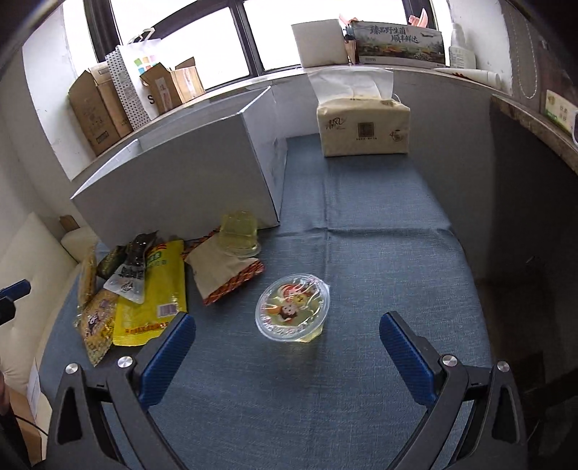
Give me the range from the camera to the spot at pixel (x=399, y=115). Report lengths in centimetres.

about 23.3 cm

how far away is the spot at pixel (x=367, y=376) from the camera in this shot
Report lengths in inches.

about 4.6 in

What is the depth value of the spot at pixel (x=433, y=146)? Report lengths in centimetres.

about 35.6 cm

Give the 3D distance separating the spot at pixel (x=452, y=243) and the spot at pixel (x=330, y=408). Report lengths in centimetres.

about 17.1 cm

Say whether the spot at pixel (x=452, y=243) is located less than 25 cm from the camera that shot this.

yes

